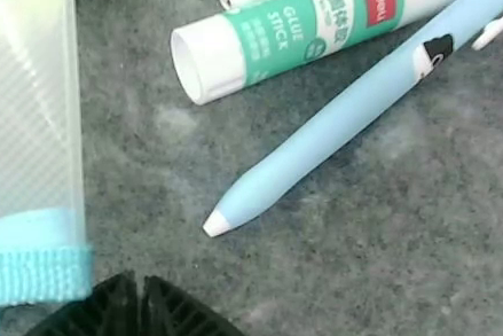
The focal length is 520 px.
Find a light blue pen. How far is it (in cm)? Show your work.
Position in the image: (399, 72)
Edge pixels: (363, 75), (388, 105)
Size in pixels = √((388 − 363)² + (105 − 75)²) = 39 px
Actual size ≈ 1.2 cm
Distance = focal length × actual size / size in pixels = 520 × 1.2 / 39 = 16.0 cm
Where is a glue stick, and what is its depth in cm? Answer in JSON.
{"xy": [233, 49], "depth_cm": 13.9}
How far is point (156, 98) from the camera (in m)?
0.142
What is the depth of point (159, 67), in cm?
14.3
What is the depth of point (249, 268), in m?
0.143
